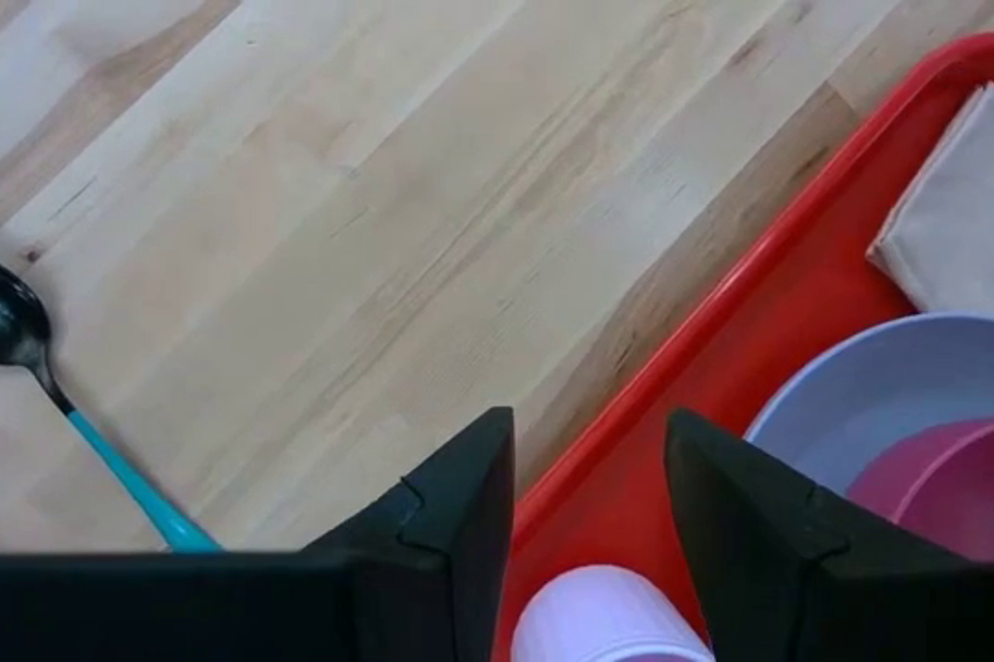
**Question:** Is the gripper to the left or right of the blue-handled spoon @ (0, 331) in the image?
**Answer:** Right.

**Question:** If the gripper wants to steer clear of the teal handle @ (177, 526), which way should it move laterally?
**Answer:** Right.

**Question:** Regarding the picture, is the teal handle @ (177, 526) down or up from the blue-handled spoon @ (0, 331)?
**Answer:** Down.

